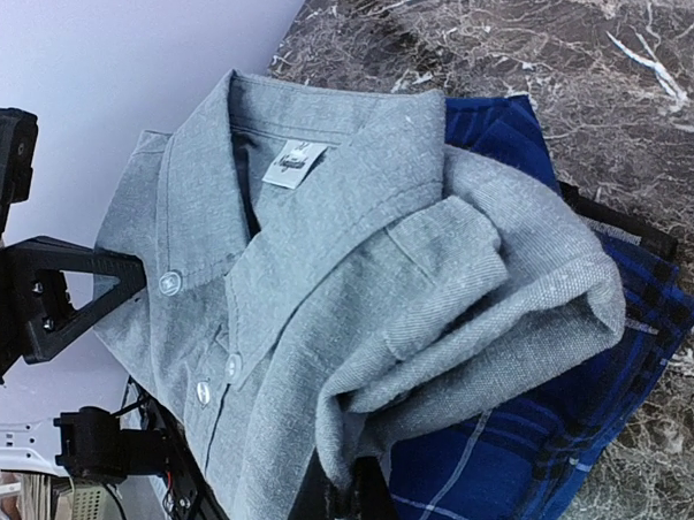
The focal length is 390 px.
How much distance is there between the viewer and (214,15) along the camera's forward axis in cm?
49.2

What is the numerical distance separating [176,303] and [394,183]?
0.14 metres

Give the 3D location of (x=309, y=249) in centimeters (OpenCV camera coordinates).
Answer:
(-1.2, -0.3, 12.4)

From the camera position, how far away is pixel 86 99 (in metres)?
0.42

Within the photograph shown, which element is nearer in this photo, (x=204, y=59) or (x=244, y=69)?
(x=204, y=59)

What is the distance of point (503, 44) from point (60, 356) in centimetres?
72.9

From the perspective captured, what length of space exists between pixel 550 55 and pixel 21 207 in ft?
2.04

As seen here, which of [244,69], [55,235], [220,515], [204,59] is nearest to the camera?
[220,515]

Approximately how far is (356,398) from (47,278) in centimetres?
19.0

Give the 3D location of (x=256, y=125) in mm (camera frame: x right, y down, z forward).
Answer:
(-45, -67, 186)

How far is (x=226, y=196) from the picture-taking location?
0.17 m

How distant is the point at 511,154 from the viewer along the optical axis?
141 millimetres

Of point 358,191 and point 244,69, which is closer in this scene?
point 358,191

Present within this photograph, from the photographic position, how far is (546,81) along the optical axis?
0.771ft

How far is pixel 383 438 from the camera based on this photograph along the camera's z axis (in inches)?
4.46

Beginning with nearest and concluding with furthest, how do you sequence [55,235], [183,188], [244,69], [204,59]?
[183,188]
[55,235]
[204,59]
[244,69]

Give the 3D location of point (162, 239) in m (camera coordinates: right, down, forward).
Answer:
(-0.095, -0.010, 0.188)

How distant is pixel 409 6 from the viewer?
351 millimetres

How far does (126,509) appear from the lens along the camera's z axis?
20.64 inches

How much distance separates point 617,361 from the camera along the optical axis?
0.11 metres

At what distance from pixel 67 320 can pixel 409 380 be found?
0.20m

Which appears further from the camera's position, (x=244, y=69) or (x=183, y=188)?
(x=244, y=69)

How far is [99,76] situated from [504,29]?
1.624 feet
